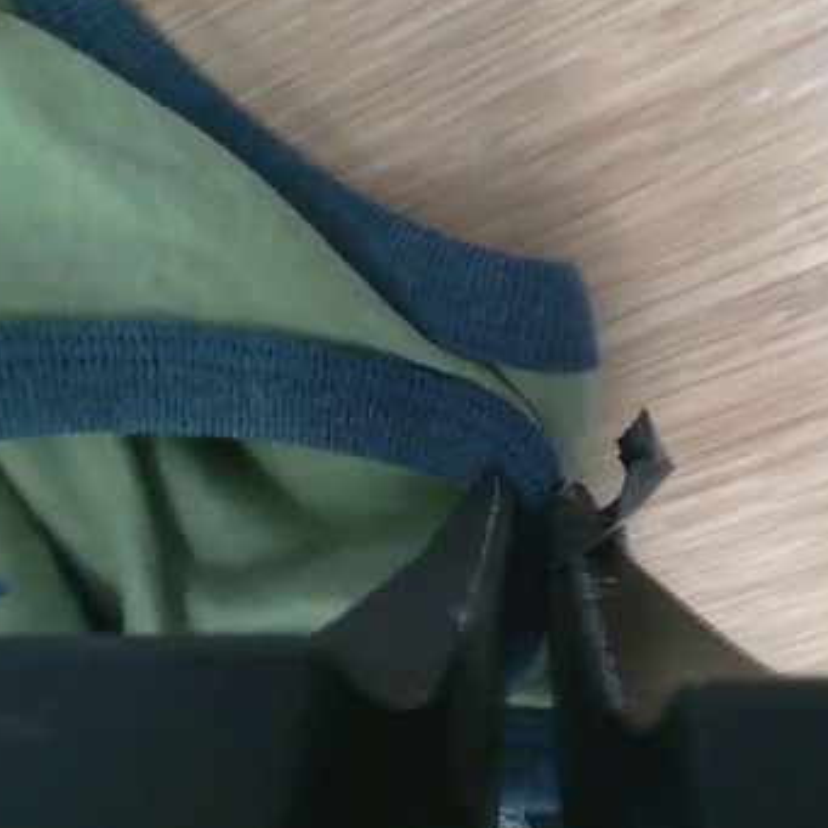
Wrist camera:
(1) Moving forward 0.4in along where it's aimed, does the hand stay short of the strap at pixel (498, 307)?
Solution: Yes
